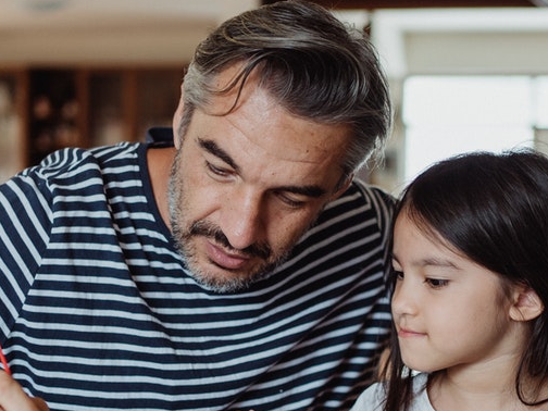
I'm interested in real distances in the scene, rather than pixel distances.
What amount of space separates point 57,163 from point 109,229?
0.17 meters

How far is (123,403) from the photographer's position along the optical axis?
1.55m

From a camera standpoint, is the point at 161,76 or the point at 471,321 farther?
the point at 161,76

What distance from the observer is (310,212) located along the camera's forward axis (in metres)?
1.57

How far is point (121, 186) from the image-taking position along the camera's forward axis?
1684mm

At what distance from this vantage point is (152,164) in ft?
5.68

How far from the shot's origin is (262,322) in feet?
5.40

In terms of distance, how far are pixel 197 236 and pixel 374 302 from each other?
325 millimetres

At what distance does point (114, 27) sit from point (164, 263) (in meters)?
8.30

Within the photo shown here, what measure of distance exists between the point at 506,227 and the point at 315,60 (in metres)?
0.32

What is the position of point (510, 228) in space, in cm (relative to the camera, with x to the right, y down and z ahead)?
(30, 3, 153)

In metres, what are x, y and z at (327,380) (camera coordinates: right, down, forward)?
(0.07, 0.24, 1.67)

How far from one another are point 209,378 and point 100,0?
611 cm

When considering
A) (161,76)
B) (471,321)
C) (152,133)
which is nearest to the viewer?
(471,321)

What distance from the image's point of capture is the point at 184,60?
10208 mm

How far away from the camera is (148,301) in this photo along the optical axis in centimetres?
162

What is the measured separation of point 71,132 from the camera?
10012 mm

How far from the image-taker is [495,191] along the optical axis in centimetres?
152

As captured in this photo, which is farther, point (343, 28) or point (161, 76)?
point (161, 76)

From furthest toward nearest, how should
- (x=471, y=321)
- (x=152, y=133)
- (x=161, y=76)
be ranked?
1. (x=161, y=76)
2. (x=152, y=133)
3. (x=471, y=321)

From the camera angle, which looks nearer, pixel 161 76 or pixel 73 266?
pixel 73 266

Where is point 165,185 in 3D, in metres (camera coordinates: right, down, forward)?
(-0.15, -0.03, 1.70)

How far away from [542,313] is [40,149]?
8807 mm
